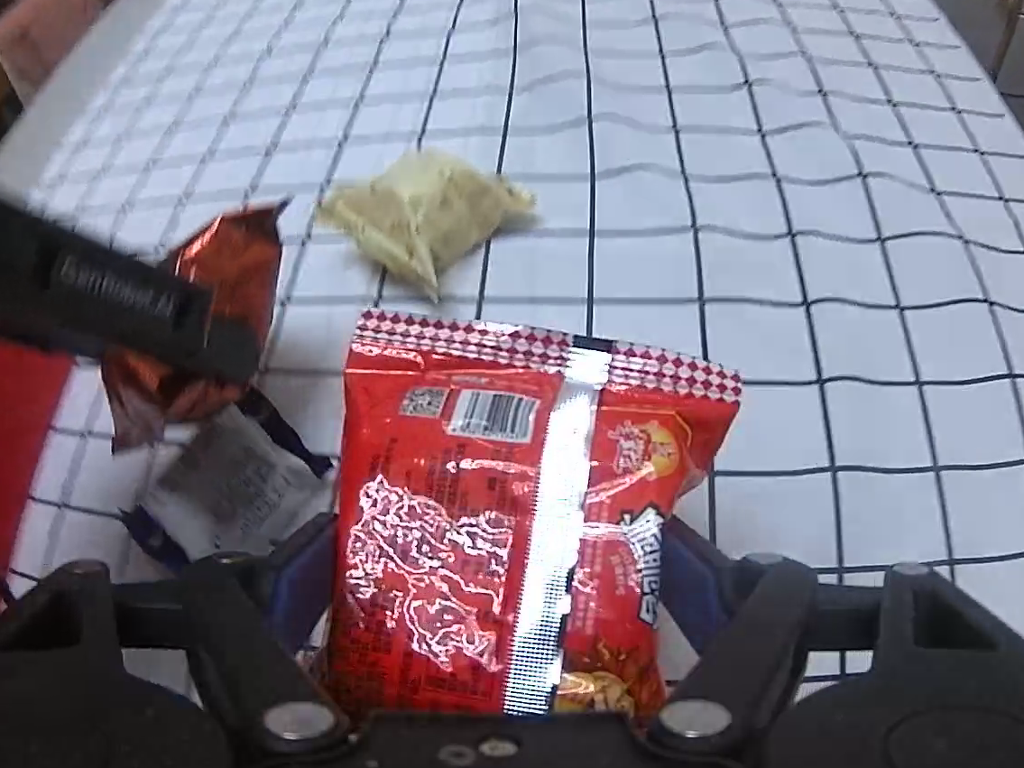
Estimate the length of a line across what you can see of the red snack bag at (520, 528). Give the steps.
Actual span: about 6.0 cm
Edge pixels: (339, 509), (659, 544)
Span in the image = sqrt((659 - 339)^2 + (544 - 509)^2) = 322 px
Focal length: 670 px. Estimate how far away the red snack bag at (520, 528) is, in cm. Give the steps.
Distance from the camera = focal length * actual span / span in the image = 670 * 6.0 / 322 = 12.5 cm
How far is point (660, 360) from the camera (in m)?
0.134
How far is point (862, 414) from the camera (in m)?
0.236
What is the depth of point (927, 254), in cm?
26.7
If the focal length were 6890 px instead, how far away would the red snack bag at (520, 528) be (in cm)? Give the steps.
Distance from the camera = focal length * actual span / span in the image = 6890 * 6.0 / 322 = 128.4 cm
